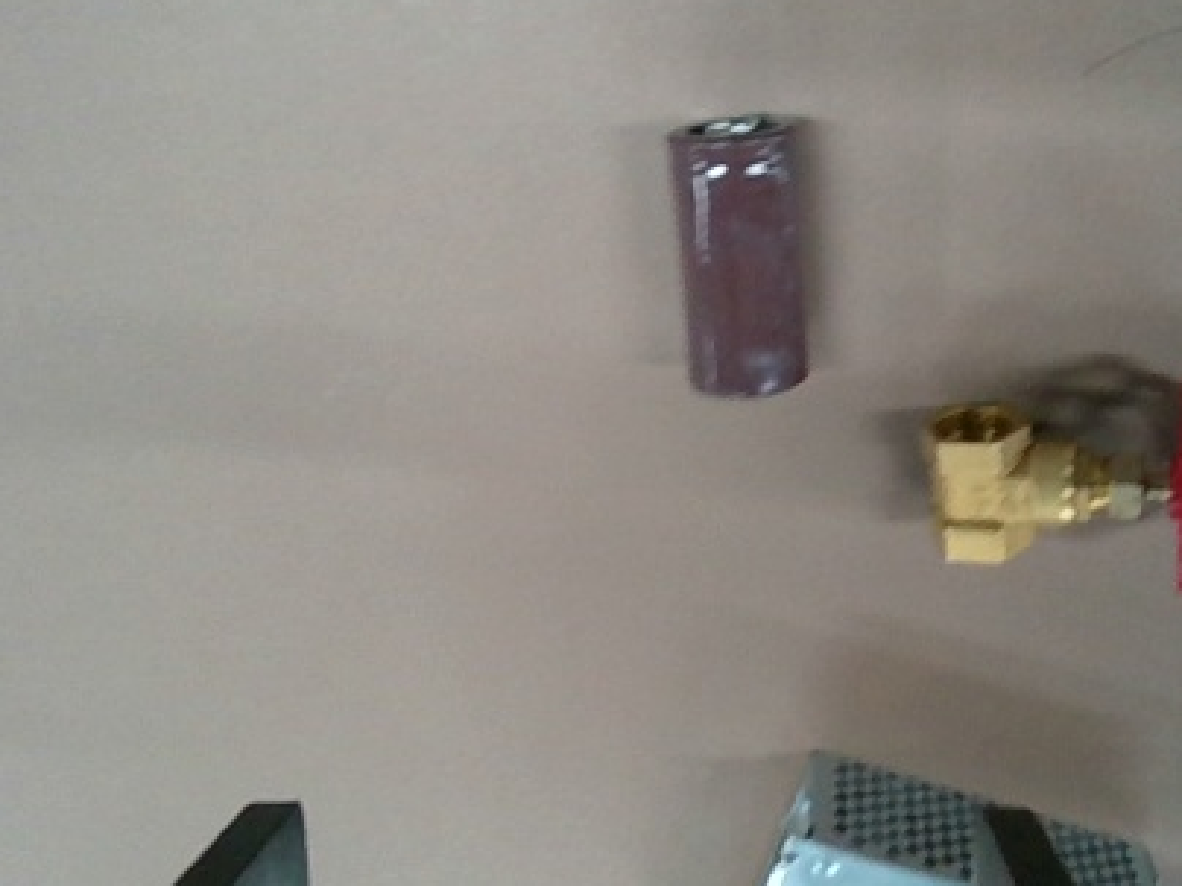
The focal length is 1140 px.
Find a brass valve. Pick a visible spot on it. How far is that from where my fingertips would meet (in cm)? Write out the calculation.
Where the fingertips would meet: pixel (640, 870), depth ~ 16.4 cm
Brass valve: pixel (1004, 481), depth ~ 27.5 cm
Ahead = object depth - fingertip depth = 27.5 - 16.4 = 11.1 cm
Right of the fingertips ~ 8.1 cm
Down from the fingertips ~ -5.3 cm
Distance = sqrt(ahead**2 + right**2 + down**2) = sqrt(11.1**2 + 8.1**2 + (-5.3)**2) = 14.7 cm
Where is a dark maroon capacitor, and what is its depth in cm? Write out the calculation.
Pixel: (732, 165)
Edge pixels: (729, 117), (755, 396)
Apparent size = sqrt((755 - 729)**2 + (396 - 117)**2) = 280 px
True size ~ 6.4 cm
Depth = focal length * true size / apparent size = 1140 * 6.4 / 280 = 26.1 cm
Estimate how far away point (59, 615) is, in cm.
35.2
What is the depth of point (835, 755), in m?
0.34
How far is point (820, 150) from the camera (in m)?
0.27
